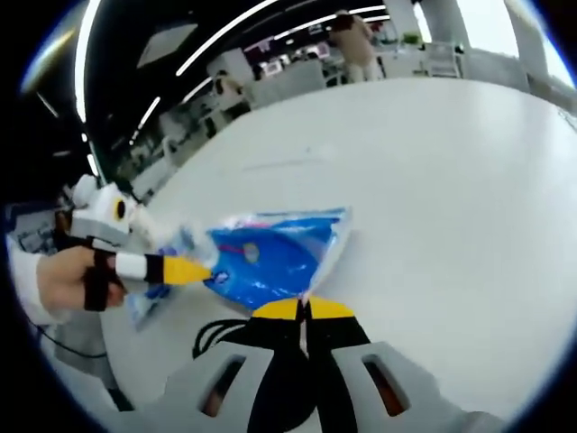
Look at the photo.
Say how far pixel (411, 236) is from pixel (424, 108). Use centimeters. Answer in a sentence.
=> A string stretched from pixel (411, 236) to pixel (424, 108) would measure 34.3 centimeters.
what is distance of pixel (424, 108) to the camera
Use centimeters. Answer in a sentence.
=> The estimated depth of pixel (424, 108) from the camera is 31.1 centimeters.
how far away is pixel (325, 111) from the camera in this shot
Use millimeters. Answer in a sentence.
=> The camera is separated from pixel (325, 111) by 478 millimeters.
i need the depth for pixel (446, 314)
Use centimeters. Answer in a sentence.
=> In this image, the depth of pixel (446, 314) is roughly 9.5 centimeters.
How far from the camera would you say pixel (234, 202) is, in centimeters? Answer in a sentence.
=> The depth of pixel (234, 202) is 31.6 centimeters.
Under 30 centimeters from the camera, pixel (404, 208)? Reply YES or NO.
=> YES.
